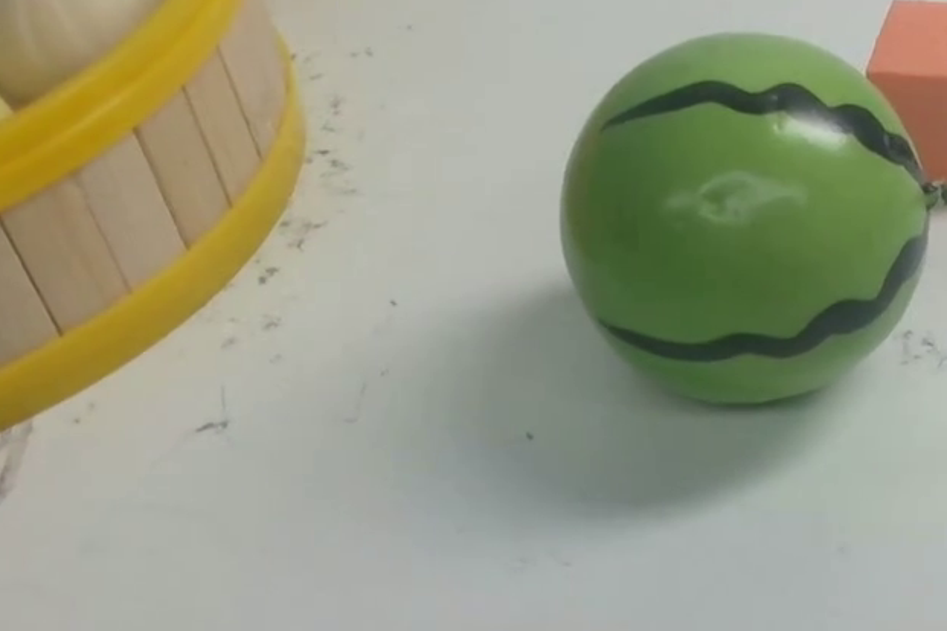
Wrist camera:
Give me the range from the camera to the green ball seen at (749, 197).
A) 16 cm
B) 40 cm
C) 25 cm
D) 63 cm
C
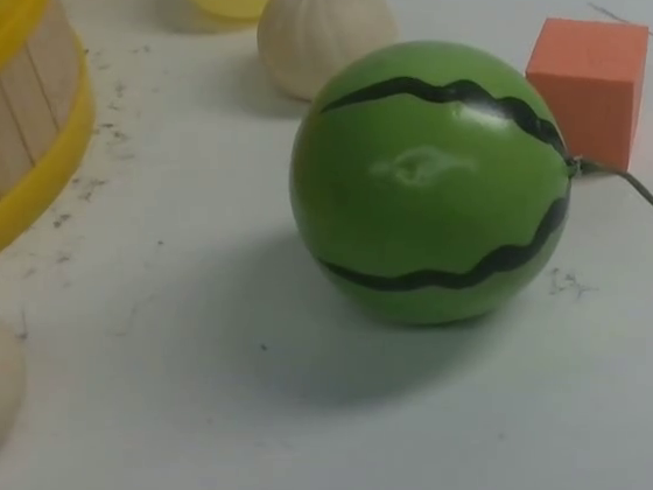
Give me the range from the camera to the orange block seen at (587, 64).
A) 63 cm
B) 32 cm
B
